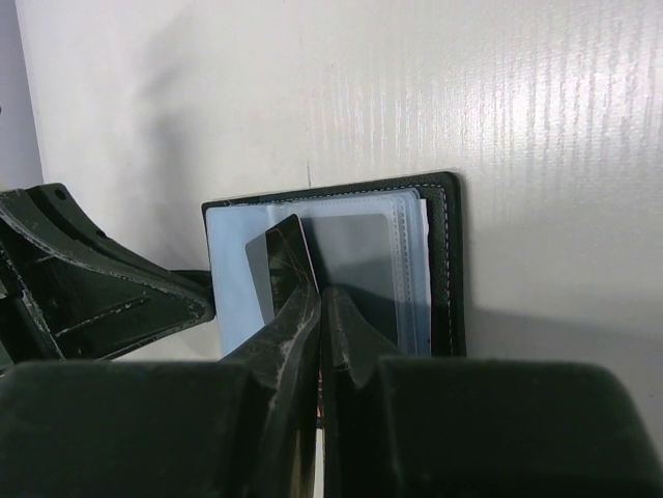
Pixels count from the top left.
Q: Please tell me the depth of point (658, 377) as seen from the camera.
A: About 0.09m
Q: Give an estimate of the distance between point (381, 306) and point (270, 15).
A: About 0.13m
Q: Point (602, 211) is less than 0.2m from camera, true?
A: Yes
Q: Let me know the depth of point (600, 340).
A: About 0.10m
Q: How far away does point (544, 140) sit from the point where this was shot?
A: About 0.11m
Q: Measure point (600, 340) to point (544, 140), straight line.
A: About 0.05m
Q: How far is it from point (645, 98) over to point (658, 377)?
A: About 0.06m
